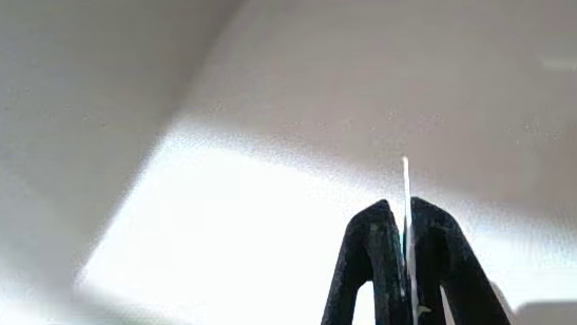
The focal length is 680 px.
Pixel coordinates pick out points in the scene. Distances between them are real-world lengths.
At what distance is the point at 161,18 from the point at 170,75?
2.1cm

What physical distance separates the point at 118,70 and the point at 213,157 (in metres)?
0.043

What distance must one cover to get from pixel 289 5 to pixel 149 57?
60mm

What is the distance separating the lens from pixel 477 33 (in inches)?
9.65

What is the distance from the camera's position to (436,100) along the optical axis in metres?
0.235

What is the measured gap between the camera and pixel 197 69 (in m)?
0.272

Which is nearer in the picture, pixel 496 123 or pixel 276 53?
pixel 496 123

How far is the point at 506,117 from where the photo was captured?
224 mm

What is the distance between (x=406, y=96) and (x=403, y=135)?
1.6 cm

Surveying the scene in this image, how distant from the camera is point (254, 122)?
251 millimetres

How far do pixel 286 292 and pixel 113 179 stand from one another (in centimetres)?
7.8

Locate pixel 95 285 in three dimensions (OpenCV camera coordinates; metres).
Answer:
(-0.066, 0.043, 0.240)

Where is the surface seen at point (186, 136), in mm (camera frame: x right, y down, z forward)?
(-37, -9, 257)

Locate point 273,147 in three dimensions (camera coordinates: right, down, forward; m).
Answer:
(-0.005, -0.005, 0.243)

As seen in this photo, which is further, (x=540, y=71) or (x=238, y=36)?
(x=238, y=36)

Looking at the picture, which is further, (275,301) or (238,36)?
(238,36)

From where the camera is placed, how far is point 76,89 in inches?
8.99

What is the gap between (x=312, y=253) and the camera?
0.713 feet

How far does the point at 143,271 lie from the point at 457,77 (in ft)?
0.413

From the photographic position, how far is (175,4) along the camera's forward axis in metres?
0.259

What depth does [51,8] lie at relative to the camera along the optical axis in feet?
0.702
